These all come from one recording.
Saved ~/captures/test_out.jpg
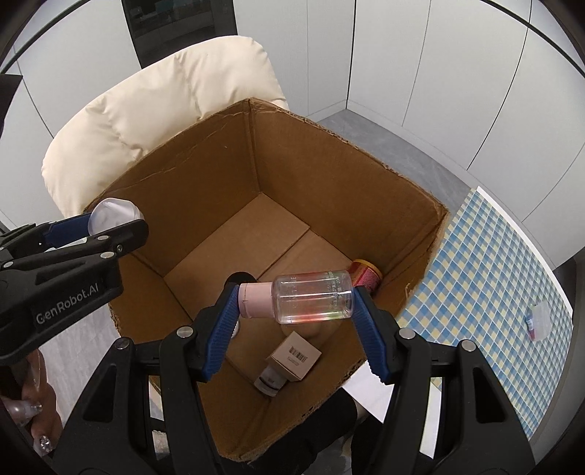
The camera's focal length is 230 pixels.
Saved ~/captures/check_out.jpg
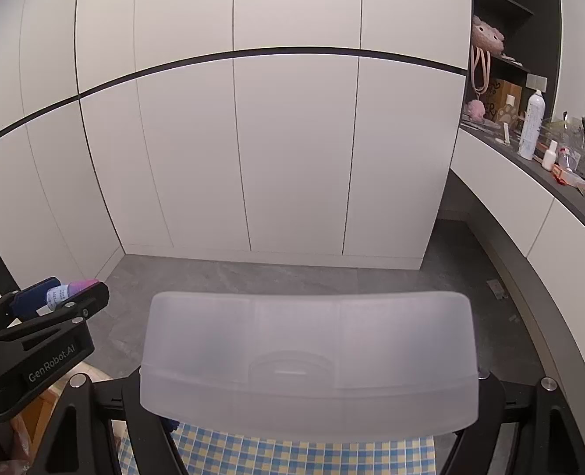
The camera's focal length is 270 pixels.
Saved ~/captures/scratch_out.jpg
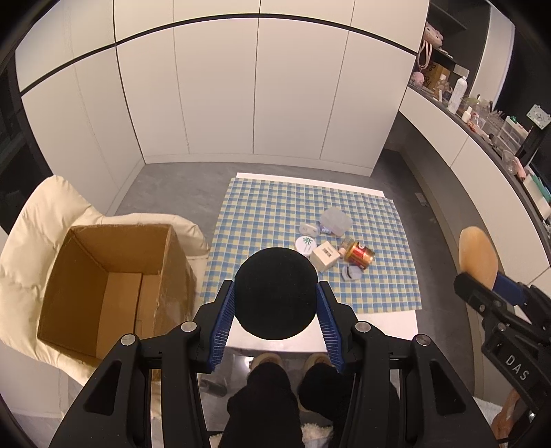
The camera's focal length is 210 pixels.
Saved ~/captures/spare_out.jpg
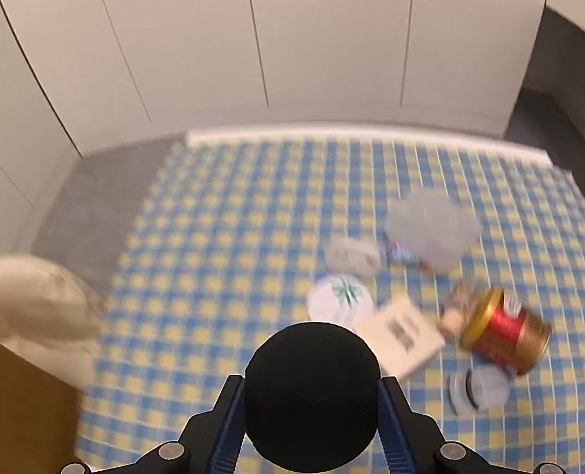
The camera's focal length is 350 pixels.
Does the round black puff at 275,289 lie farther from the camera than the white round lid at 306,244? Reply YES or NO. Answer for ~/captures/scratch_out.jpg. NO.
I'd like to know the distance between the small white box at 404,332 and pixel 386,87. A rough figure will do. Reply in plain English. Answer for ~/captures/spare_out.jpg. 42 inches or so.
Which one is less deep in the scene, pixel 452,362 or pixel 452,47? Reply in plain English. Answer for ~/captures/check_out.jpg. It's pixel 452,362.
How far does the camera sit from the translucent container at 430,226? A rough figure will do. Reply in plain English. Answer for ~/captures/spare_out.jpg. 12 inches or so.
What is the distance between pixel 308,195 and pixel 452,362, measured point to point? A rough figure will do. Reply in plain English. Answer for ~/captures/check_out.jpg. They're about 44 inches apart.
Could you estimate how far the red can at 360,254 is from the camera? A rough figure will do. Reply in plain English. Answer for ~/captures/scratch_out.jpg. Depth: 19 inches.
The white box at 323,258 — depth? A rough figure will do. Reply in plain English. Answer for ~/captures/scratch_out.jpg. It's about 19 inches away.
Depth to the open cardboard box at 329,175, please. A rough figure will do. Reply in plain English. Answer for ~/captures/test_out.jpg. That's 11 inches.
